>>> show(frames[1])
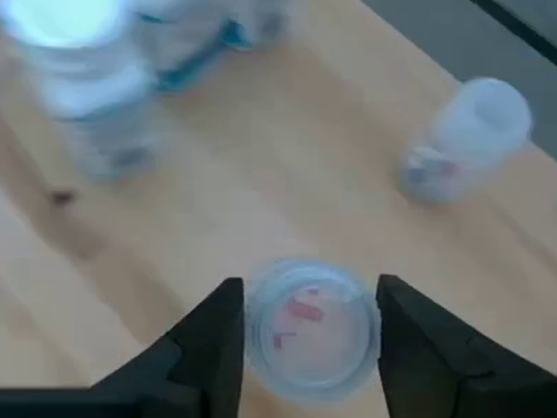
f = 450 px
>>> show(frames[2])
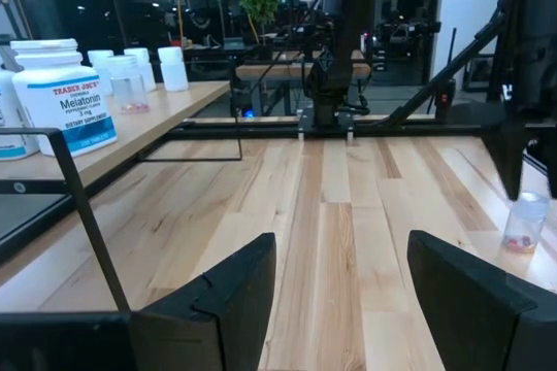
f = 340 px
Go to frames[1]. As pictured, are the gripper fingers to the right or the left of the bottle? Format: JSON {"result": "right"}
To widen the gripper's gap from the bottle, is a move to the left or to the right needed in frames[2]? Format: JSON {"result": "right"}
